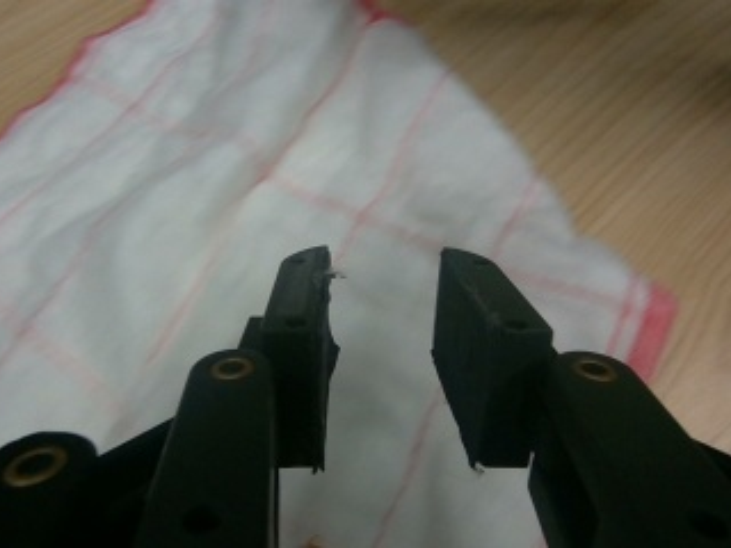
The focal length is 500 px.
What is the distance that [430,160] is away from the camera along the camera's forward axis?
18.5 centimetres

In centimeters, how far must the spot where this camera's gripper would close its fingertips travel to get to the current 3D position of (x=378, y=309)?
4.6

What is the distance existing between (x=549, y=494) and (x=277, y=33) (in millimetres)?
219

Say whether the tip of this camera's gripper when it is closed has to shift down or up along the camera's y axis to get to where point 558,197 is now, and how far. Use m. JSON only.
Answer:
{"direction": "up", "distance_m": 0.034}

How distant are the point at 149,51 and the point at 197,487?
230mm

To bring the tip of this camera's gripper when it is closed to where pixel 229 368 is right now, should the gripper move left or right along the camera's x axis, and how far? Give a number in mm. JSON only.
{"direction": "left", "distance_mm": 23}

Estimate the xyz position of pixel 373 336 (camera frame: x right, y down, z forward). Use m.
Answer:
(0.002, 0.020, 0.155)

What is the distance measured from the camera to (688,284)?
15.7 cm

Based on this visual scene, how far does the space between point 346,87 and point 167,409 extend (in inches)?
5.57

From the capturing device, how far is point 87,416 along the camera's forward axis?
148 millimetres

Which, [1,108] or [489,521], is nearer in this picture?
[489,521]

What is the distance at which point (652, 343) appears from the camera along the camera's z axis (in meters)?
0.150

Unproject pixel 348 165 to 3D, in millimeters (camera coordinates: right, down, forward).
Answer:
(-7, -41, 186)

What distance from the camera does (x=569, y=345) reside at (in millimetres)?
151

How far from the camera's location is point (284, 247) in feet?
0.564

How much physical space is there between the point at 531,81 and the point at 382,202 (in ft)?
0.268

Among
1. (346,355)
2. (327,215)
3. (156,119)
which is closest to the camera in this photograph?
(346,355)

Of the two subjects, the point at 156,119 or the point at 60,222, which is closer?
the point at 60,222

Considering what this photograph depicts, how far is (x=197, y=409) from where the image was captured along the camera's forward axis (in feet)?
0.203

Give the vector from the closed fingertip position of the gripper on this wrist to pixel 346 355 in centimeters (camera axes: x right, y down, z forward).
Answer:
(-0.9, 1.7, 3.9)

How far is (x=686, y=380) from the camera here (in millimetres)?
145

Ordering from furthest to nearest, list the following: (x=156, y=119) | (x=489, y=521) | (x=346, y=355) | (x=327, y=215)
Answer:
(x=156, y=119) > (x=327, y=215) > (x=346, y=355) > (x=489, y=521)

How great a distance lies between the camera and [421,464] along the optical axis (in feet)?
0.453

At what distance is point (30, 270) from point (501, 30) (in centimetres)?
21.1

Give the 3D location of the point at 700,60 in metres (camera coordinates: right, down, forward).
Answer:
(0.130, -0.084, 0.200)

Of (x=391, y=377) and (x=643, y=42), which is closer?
(x=391, y=377)

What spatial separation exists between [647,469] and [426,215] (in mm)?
127
